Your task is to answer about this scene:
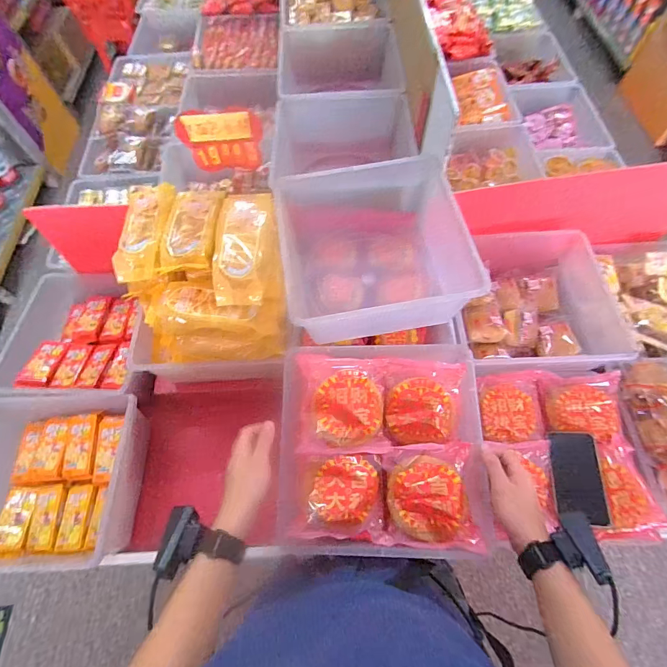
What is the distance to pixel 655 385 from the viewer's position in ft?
2.202

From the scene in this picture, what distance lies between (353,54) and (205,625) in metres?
1.250

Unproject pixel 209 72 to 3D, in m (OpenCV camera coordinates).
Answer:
(-0.353, -0.741, 1.054)

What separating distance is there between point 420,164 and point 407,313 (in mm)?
299

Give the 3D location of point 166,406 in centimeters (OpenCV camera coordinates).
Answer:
(-36.5, 15.9, 80.7)

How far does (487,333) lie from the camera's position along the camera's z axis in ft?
2.437

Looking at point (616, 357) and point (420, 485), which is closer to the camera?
point (420, 485)

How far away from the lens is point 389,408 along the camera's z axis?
570 mm

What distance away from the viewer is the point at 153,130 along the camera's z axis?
109.7cm

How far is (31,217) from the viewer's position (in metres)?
0.752

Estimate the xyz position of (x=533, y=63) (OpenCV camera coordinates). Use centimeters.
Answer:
(69.4, -93.5, 128.3)

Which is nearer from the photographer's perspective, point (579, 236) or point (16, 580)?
point (579, 236)

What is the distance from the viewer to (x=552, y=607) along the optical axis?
399mm

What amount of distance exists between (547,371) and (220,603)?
633mm

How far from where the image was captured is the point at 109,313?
88.6 cm

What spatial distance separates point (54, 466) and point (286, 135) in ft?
2.849

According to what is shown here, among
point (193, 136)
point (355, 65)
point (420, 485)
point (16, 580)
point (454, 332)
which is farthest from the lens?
point (16, 580)

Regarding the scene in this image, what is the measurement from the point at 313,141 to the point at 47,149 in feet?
6.908

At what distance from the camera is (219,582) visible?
1.307 feet

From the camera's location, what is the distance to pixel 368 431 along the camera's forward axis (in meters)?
0.533

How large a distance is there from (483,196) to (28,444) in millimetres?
1145

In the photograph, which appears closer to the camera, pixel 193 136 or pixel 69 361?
pixel 193 136

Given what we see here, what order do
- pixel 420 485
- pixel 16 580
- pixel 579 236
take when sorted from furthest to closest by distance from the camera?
pixel 16 580, pixel 579 236, pixel 420 485
